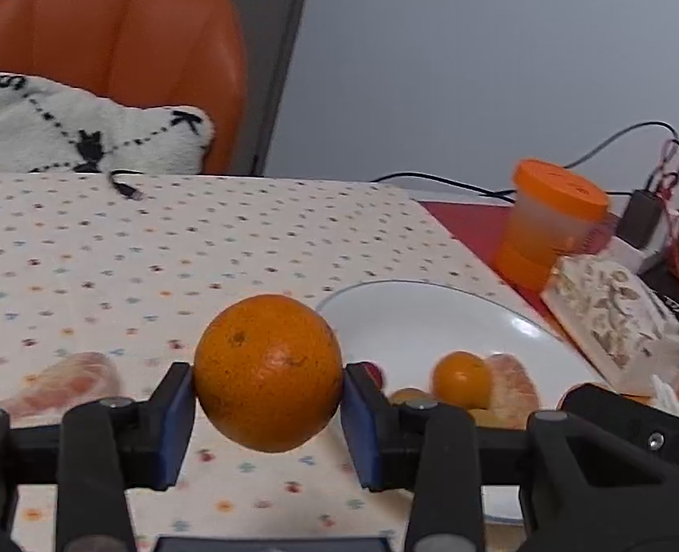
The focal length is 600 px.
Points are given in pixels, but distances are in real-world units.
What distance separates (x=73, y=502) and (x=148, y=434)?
3.3cm

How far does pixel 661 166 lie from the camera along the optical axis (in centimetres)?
63.5

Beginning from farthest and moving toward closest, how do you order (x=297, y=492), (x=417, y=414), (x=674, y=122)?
(x=674, y=122) > (x=297, y=492) > (x=417, y=414)

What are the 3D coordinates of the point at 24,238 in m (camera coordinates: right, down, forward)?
(-0.227, -0.025, 0.389)

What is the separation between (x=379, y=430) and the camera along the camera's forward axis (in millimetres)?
111

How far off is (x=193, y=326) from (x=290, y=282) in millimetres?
99

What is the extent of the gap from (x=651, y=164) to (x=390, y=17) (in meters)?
0.796

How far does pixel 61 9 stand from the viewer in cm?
80.5

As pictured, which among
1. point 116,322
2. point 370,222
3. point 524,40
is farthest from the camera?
point 524,40

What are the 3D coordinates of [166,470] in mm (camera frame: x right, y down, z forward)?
(-30, 36, 101)

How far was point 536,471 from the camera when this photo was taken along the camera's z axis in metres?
0.092

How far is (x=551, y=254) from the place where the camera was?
0.538 m

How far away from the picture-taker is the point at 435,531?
0.226ft

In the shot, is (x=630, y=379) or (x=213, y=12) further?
(x=213, y=12)

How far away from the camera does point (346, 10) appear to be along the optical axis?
1.550 m

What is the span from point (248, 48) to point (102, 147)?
1.074m

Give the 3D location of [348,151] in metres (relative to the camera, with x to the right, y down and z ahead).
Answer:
(0.026, -0.333, 1.583)

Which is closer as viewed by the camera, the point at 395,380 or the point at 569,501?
the point at 569,501

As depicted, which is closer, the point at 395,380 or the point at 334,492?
the point at 334,492

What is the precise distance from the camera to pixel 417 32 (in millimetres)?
1326

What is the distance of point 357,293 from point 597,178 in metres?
0.765

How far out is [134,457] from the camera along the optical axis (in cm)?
9.7

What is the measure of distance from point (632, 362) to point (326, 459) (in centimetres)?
25.9
